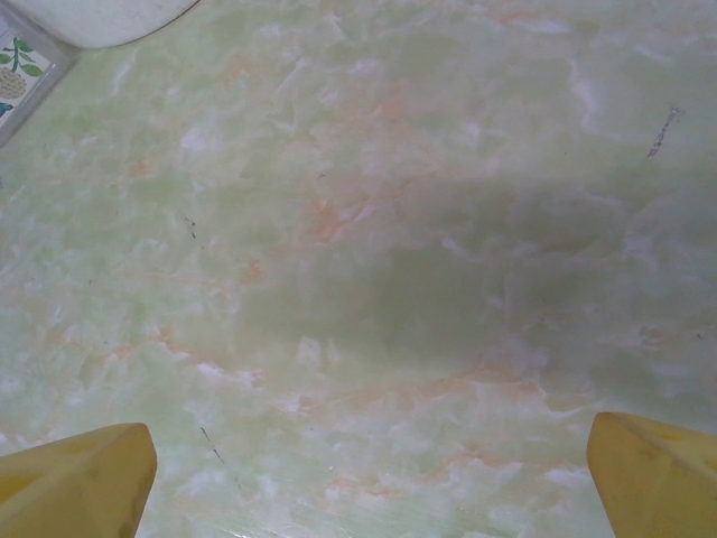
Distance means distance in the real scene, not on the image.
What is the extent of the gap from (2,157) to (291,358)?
30.0 cm

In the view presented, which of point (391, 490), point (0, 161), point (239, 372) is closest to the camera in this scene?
point (391, 490)

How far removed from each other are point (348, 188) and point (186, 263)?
0.106 m

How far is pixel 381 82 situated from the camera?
25.0cm

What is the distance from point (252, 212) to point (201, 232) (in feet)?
0.116

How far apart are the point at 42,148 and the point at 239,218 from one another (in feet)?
0.635

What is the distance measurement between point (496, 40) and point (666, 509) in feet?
0.765

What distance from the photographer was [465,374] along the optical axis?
19.5 cm

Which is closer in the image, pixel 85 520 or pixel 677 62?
pixel 85 520

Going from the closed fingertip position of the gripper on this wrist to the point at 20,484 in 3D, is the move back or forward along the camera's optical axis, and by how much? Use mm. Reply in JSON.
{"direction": "back", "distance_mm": 21}

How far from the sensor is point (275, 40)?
28.4 centimetres

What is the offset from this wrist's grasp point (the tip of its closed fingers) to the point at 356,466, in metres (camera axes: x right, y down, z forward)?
(-0.004, 0.053, 0.105)

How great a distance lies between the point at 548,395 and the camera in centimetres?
18.3

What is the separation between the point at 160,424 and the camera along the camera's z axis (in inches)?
9.18

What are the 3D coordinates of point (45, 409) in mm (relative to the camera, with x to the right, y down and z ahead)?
(-190, 84, 259)

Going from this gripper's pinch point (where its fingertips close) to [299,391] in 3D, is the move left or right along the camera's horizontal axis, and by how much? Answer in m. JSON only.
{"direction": "left", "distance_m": 0.032}

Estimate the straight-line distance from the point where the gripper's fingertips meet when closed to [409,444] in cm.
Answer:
11.1

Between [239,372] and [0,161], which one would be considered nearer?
[239,372]

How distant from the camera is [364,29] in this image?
264 mm

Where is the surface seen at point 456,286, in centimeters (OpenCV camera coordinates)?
(4.5, 0.8, 20.7)

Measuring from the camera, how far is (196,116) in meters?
0.287

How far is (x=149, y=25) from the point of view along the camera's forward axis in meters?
0.315

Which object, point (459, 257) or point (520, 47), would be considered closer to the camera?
point (459, 257)

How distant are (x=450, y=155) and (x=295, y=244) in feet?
0.312

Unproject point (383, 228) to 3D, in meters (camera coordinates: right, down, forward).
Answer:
(0.011, -0.021, 0.226)

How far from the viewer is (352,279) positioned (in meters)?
0.223

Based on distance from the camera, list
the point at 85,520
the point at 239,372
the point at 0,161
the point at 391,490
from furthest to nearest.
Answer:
the point at 0,161 → the point at 239,372 → the point at 391,490 → the point at 85,520
